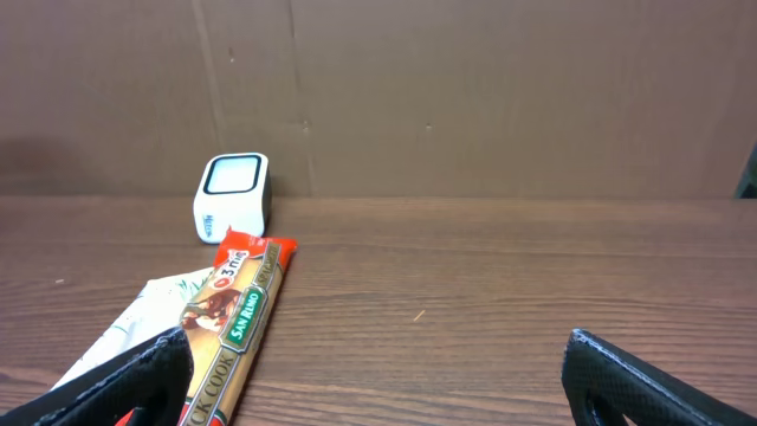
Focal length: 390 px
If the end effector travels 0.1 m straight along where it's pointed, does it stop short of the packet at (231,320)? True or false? True
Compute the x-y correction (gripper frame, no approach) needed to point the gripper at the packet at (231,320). 12.3 cm to the left and 14.7 cm down
